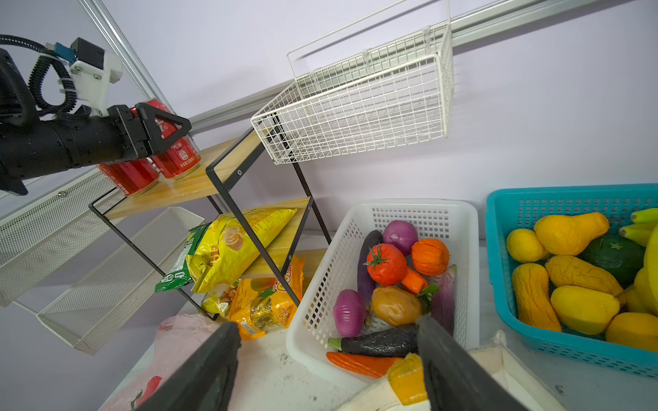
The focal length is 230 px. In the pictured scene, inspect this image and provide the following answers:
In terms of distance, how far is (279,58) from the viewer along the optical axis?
457 millimetres

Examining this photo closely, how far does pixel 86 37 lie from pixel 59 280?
54.0 cm

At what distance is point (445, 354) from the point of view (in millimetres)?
73

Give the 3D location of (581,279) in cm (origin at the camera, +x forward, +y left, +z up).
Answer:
(33.1, -36.9, -10.9)

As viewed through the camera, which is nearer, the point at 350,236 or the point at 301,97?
the point at 301,97

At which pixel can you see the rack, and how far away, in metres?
(192, 184), 0.342 metres

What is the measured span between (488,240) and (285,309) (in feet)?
1.26

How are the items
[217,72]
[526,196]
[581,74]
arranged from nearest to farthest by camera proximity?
[581,74] → [526,196] → [217,72]

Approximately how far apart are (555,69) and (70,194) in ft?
2.99

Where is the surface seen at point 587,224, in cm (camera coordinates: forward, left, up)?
(35.6, -40.8, -3.8)

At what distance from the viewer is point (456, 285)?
0.41 metres

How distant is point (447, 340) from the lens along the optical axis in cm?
7.6

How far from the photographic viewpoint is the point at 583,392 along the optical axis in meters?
0.29

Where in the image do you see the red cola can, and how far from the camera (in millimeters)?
(178,157), 379 millimeters

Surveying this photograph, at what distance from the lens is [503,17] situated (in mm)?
285

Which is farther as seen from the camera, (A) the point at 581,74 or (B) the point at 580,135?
(B) the point at 580,135

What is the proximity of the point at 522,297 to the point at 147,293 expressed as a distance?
0.73 metres

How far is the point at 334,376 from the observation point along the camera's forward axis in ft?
1.01

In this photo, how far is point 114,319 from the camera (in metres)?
0.47
